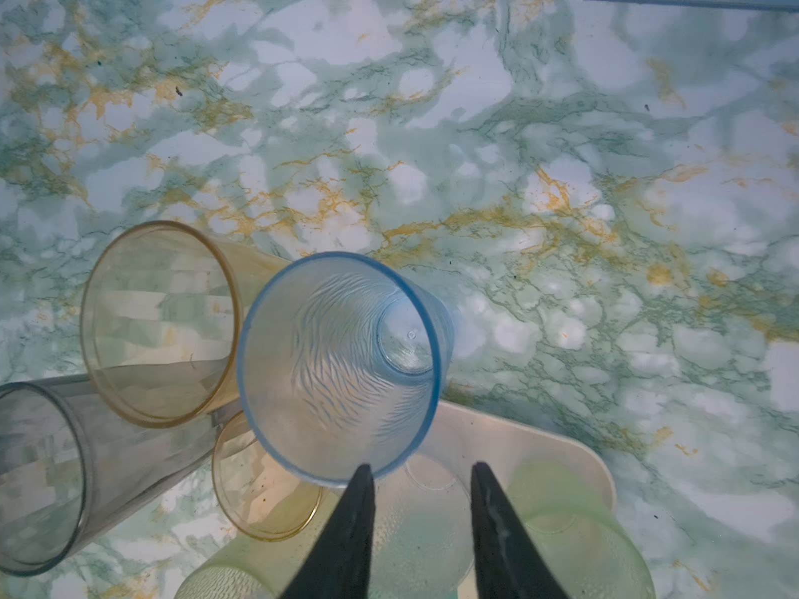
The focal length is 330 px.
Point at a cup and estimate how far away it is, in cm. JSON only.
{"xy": [136, 315], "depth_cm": 16.6}
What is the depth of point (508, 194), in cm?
25.3
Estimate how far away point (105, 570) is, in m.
0.317
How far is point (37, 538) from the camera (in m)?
0.172
